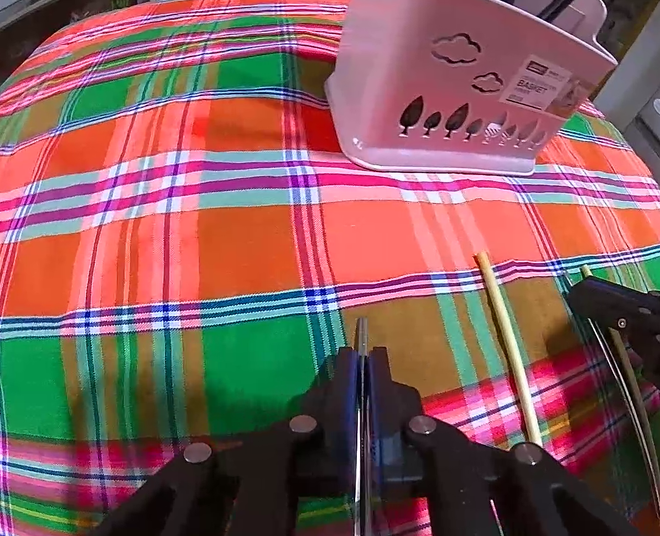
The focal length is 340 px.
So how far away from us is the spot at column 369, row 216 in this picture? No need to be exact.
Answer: about 0.16 metres
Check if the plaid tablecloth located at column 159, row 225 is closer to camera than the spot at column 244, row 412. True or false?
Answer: false
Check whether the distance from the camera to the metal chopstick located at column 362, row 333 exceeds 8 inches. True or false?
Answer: false
